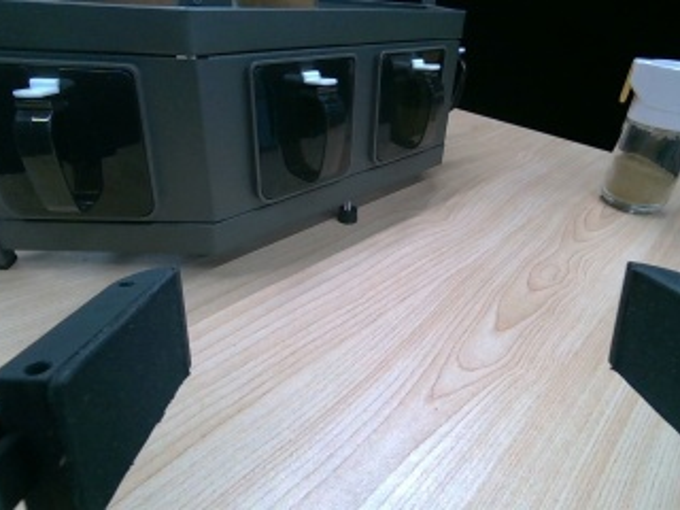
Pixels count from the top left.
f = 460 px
**what depth is the point at (666,228) at**
0.410m.

**Is the point at (479,455) further back in the scene than the point at (171,309)? True or false?**
True.

**The point at (287,338) vs the point at (173,324), which is nearer the lens?**
The point at (173,324).

**please estimate depth for the point at (483,290)**
0.292m.

**What distance is the point at (287,440) from the camera at?**
0.180m.

**How distant is the point at (479,455) from the point at (666,228)?**
0.348m.

